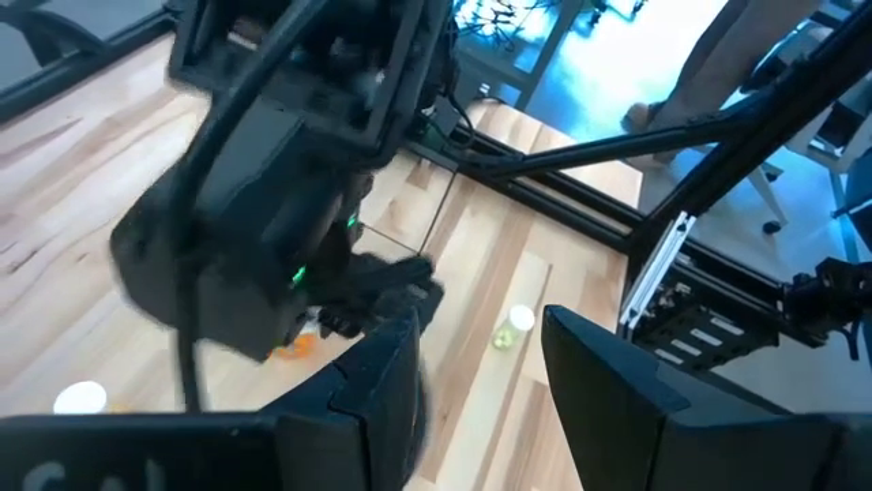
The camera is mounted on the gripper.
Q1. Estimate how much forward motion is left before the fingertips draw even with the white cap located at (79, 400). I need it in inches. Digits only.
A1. 5.0

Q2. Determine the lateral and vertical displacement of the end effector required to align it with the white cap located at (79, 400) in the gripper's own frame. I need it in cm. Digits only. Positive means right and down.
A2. -23.5, 12.6

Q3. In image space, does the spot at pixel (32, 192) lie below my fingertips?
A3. no

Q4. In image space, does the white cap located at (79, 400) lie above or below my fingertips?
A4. below

